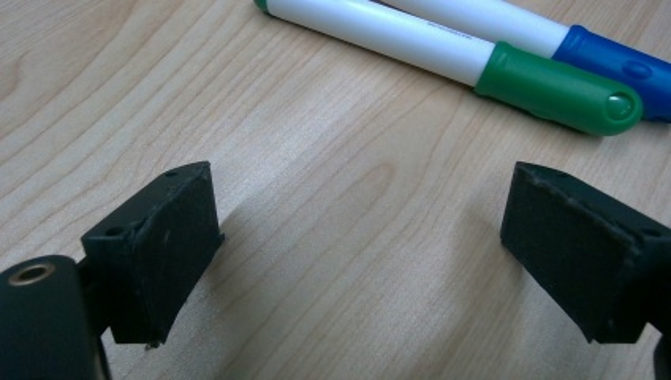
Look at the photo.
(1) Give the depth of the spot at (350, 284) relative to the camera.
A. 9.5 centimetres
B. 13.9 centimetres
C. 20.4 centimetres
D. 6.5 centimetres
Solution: A
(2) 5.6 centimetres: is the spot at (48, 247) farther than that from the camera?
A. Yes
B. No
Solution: A
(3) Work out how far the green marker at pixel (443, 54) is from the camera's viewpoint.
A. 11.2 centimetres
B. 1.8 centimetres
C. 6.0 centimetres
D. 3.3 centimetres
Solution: A
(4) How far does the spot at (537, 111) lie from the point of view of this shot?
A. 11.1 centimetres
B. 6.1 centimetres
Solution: A
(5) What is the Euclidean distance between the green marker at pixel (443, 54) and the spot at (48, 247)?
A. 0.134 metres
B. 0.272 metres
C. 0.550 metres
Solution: A
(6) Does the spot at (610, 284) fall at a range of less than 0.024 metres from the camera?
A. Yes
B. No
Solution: B
